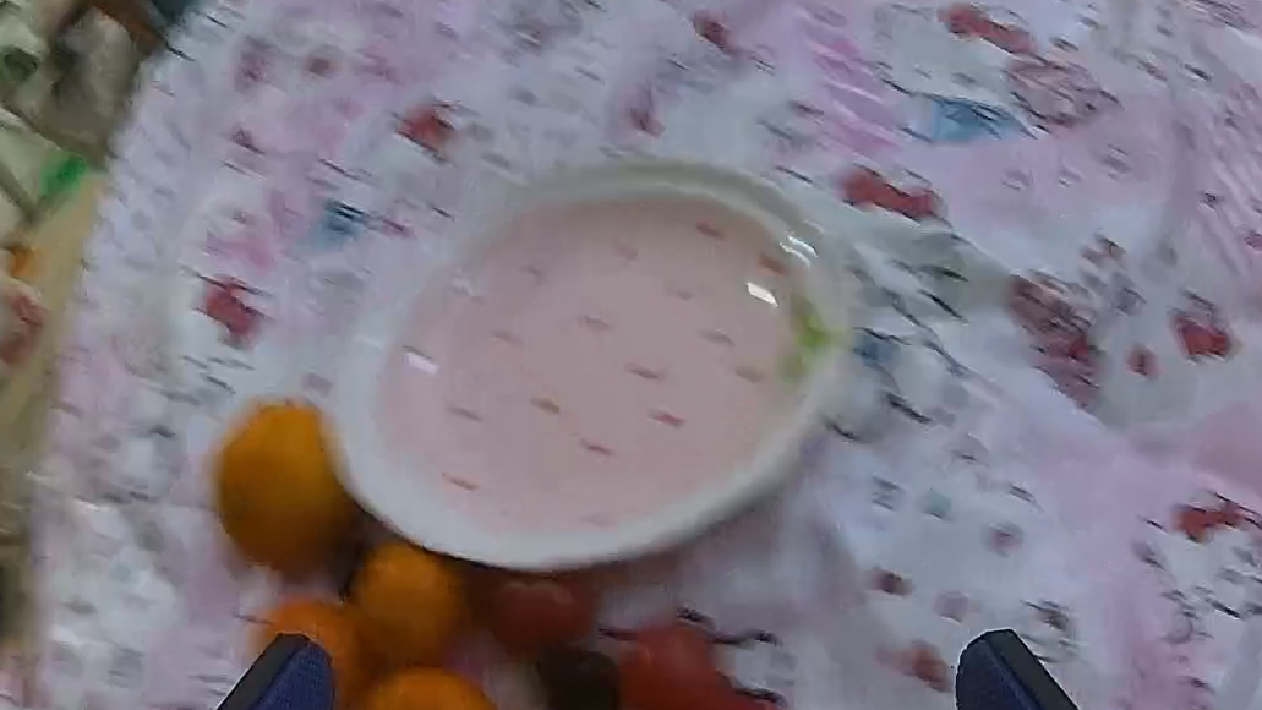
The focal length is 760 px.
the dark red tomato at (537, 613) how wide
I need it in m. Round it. 0.02 m.
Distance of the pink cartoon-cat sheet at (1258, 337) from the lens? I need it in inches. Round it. 8 in.
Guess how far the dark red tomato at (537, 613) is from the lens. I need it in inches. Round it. 8 in.
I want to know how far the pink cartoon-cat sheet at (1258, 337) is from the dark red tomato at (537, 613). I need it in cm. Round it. 28 cm.
